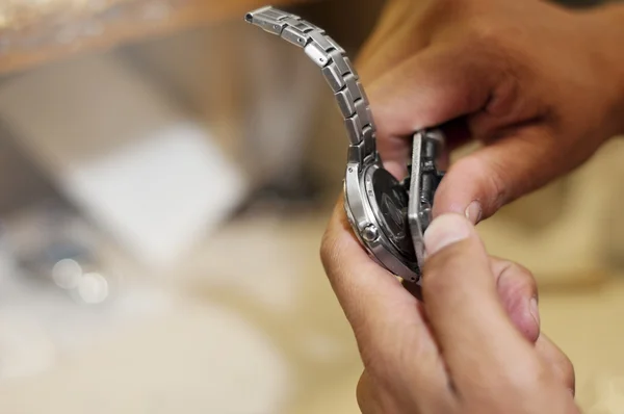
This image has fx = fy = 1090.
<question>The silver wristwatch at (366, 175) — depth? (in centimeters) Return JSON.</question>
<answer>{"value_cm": 40.7}</answer>
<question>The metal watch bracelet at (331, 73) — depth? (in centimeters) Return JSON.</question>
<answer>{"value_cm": 39.5}</answer>
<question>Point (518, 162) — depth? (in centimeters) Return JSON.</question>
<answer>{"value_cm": 45.0}</answer>
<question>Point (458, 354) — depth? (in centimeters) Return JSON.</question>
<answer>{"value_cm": 34.8}</answer>
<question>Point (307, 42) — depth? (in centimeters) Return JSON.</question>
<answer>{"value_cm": 39.5}</answer>
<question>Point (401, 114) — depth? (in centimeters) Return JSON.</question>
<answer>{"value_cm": 45.0}</answer>
